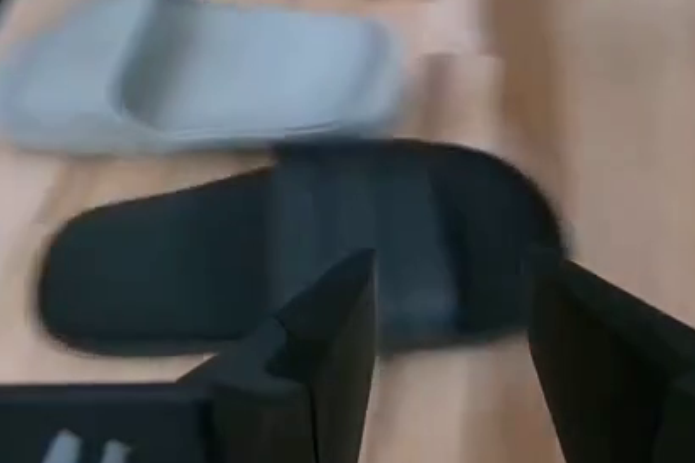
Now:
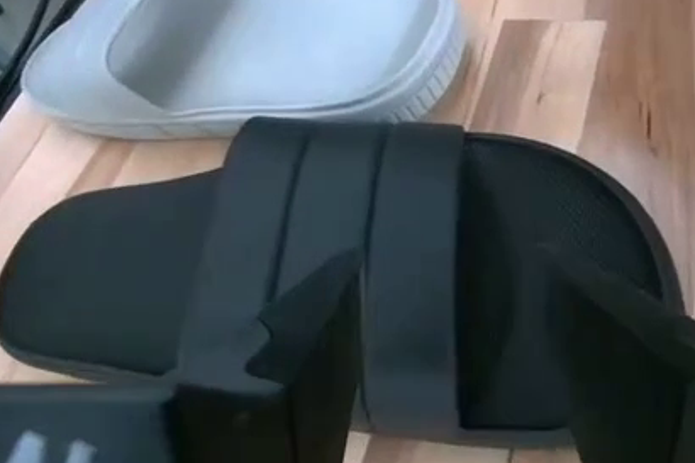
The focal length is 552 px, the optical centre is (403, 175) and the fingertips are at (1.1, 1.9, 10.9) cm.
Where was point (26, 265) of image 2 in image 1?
[56, 274]
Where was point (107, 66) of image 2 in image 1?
[107, 94]
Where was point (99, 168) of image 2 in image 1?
[73, 183]
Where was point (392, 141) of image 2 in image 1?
[385, 157]
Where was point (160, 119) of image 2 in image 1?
[147, 139]
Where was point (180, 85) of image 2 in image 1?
[163, 109]
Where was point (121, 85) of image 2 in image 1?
[115, 110]
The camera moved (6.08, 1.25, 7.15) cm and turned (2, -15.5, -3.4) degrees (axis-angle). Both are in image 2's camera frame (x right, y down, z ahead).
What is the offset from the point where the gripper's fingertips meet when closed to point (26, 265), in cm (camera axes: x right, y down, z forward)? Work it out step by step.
Match in image 1: (56, 274)
Lens distortion: small
Without the rotation = (56, 274) rotated by (-2, 15.5, 3.4) degrees = (232, 267)
Parallax in x = 232 − 26 = 206 px
Pixels from centre = 232 − 403 = -171 px
Depth = (focal length × move right − pixels from centre × move ahead) ÷ parallax = (552 × 6.08 − (-171) × 7.15) ÷ 206 = (3356.16 − (-1222.65)) ÷ 206 = 4578.81 ÷ 206 = 22.2 cm
Right of the camera ≈ -15.4 cm
Down from the camera ≈ 3.7 cm
From the fingertips = (right, down, depth) − fingertips = (-15.4, 3.7, 22.2) − (1.1, 1.9, 10.9) = (-16.5, 1.8, 11.3) cm
Would the fingertips close on that exact spot? no
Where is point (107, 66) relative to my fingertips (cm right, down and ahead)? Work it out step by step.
Match in image 1: (107, 94)
Lens distortion: small
Without the rotation = (107, 94) rotated by (-2, 15.5, 3.4) degrees = (283, 109)
Parallax in x = 283 − 107 = 176 px
Pixels from centre = 283 − 403 = -120 px
Depth = (focal length × move right − pixels from centre × move ahead) ÷ parallax = (552 × 6.08 − (-120) × 7.15) ÷ 176 = (3356.16 − (-858)) ÷ 176 = 4214.16 ÷ 176 = 23.9 cm
Right of the camera = (x − centre x) × depth ÷ focal length = (107 − 403) × 23.9 ÷ 552 = -12.8 cm
Down from the camera = (y − centre y) × depth ÷ focal length = (66 − 175) × 23.9 ÷ 552 = -4.7 cm
From the fingertips = (right, down, depth) − fingertips = (-12.8, -4.7, 23.9) − (1.1, 1.9, 10.9) = (-13.9, -6.6, 13.0) cm
Would the fingertips close on that exact spot? no
